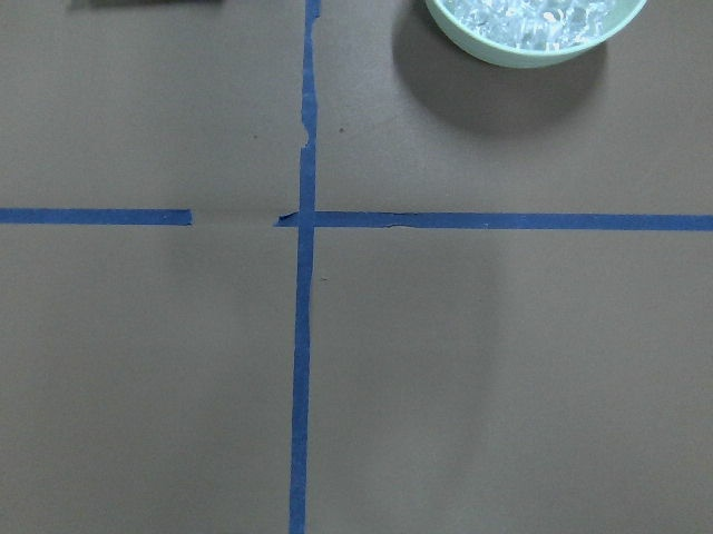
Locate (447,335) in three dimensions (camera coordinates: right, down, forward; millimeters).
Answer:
(55, 43, 315)

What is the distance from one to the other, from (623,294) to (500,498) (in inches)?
5.69

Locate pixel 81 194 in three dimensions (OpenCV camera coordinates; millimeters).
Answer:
(-174, -45, 324)

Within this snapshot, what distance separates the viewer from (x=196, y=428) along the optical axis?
1.027ft

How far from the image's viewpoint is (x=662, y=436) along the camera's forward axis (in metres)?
0.308

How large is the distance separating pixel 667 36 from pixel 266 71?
256 millimetres

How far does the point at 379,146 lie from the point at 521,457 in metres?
0.209

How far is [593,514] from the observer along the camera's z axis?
305 millimetres

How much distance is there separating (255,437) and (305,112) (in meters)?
0.204

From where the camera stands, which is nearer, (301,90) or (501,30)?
(501,30)

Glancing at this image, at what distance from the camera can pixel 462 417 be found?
1.020 feet

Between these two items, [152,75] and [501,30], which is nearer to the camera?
[501,30]

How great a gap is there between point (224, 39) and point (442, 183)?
167 mm

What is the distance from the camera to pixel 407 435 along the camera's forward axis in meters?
0.311

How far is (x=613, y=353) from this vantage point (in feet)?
1.025

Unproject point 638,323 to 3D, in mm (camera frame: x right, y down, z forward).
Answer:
(171, 35, 313)

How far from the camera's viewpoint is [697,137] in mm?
321

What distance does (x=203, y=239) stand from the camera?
1.053ft

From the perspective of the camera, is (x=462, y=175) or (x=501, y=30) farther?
(x=462, y=175)

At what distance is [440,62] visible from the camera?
327 millimetres

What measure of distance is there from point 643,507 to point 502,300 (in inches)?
5.81
